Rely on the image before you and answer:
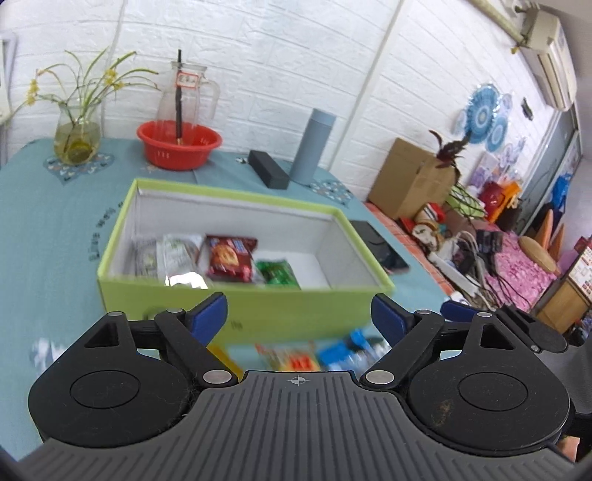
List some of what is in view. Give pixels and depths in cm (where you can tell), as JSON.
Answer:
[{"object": "black case", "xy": [268, 168], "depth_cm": 59.4}, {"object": "green packet", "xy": [278, 274], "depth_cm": 32.9}, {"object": "red bowl", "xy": [180, 144]}, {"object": "vase", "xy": [78, 139], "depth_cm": 37.2}, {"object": "silver packet", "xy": [174, 255], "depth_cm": 25.9}, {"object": "green box", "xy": [241, 303], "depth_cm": 21.7}]

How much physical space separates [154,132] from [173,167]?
0.346ft

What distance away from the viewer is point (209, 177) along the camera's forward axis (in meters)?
0.530

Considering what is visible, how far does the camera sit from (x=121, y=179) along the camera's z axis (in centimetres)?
41.2

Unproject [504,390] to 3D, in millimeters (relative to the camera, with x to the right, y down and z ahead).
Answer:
(50, 39, 45)

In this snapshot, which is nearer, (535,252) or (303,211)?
(303,211)

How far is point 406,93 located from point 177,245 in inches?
32.99

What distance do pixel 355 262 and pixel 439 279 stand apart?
478mm

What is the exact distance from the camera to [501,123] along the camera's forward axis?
1.073 meters

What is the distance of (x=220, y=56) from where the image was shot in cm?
51.8

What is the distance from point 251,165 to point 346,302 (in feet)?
1.581

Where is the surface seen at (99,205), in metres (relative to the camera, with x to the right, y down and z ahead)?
(-0.309, -0.040, 0.338)

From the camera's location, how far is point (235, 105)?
0.613 meters

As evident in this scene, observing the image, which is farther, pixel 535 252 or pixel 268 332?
pixel 535 252

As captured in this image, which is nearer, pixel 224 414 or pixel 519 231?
pixel 224 414

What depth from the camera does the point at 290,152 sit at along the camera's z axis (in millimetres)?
762

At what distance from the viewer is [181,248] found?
268 mm

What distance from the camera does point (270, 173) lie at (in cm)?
57.8
